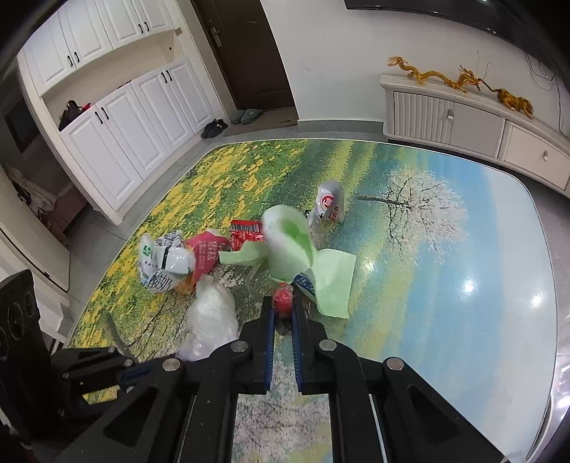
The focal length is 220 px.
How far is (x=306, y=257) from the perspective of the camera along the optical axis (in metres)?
0.132

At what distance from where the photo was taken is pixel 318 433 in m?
0.104

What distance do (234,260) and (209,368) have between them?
0.271 ft

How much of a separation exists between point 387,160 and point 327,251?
0.183m

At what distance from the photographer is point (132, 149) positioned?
1337 millimetres

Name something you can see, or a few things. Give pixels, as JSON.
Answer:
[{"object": "glossy table", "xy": [473, 285]}]

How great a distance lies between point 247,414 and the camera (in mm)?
123

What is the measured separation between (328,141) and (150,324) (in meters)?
0.344

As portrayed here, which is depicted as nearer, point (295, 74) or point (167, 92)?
point (295, 74)

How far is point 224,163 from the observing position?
0.357 meters

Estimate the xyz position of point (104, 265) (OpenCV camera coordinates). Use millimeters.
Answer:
(-1266, 124, 1187)

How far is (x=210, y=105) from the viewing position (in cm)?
186.1

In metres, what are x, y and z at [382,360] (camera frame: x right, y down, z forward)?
(0.068, 0.076, 0.124)

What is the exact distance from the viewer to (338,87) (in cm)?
101.6

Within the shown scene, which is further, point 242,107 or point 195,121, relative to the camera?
point 242,107

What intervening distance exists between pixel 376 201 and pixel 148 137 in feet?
6.374

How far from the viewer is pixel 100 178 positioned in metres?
1.168

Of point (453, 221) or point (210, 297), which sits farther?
point (453, 221)
